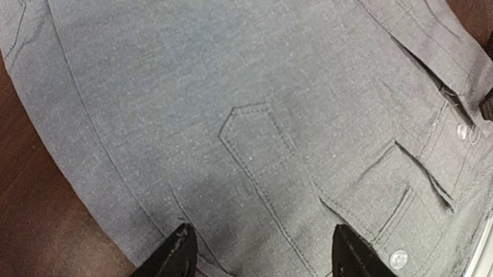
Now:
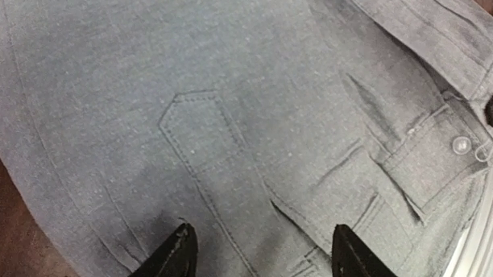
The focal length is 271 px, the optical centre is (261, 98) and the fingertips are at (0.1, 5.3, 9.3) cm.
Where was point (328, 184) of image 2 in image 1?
[367, 180]
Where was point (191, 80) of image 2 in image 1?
[244, 95]
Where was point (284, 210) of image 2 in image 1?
[331, 205]
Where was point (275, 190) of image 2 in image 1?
[322, 188]
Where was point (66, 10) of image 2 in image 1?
[120, 35]
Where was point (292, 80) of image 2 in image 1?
[332, 90]
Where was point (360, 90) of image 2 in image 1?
[391, 93]
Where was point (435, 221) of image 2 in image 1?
[461, 210]
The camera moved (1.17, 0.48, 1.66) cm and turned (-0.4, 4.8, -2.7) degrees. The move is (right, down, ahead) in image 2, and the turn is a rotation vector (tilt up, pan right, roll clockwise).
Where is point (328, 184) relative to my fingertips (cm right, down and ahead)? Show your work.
In image 1: (367, 180)
Lens distortion: too large to triangulate
Depth ≈ 12.7 cm
Right of the camera ≈ 3.3 cm
Down from the camera ≈ 4.3 cm
From the fingertips = (right, down, depth) - fingertips = (3.3, 4.3, 12.7) - (0.1, 5.3, 9.3) = (3.2, -1.0, 3.4) cm
Is that point where the fingertips would close? no
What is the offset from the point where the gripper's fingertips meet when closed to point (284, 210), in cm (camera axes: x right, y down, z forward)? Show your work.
In image 1: (331, 205)
Lens distortion: too large to triangulate
Depth ≈ 11.7 cm
Right of the camera ≈ 1.1 cm
Down from the camera ≈ 5.1 cm
From the fingertips = (right, down, depth) - fingertips = (1.1, 5.1, 11.7) - (0.1, 5.3, 9.3) = (1.0, -0.2, 2.4) cm
Is that point where the fingertips would close? no
